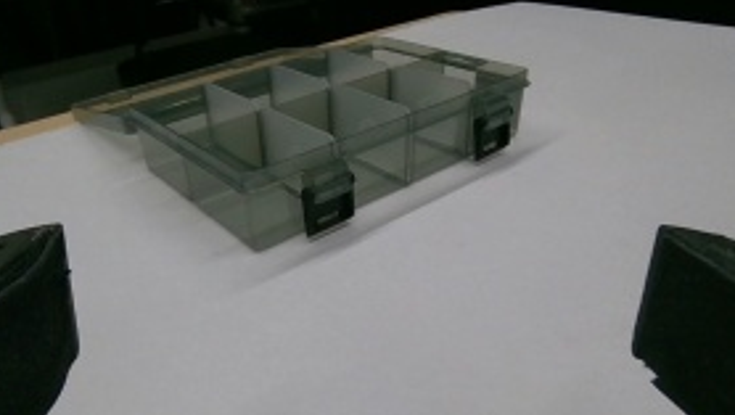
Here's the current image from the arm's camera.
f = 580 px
<question>How far from the camera would you say the box at x=323, y=136 is?</question>
<answer>26.8 centimeters</answer>
<question>Does pixel x=38, y=289 or pixel x=659, y=46 sit farther from the camera?</question>
<answer>pixel x=659, y=46</answer>
<question>Verify: pixel x=659, y=91 has smaller depth from the camera than pixel x=9, y=109. Return a boolean.</question>
<answer>true</answer>
<question>Estimate depth: pixel x=115, y=294.</question>
<answer>22.9 centimeters</answer>
<question>Estimate how far from the lens pixel x=421, y=286 is.</question>
<answer>23.5 centimeters</answer>
<question>Quick one: depth of pixel x=672, y=199?</question>
<answer>29.8 centimeters</answer>
<question>Distance from pixel x=659, y=46 to the box at x=323, y=136?</question>
<answer>39.8 centimeters</answer>
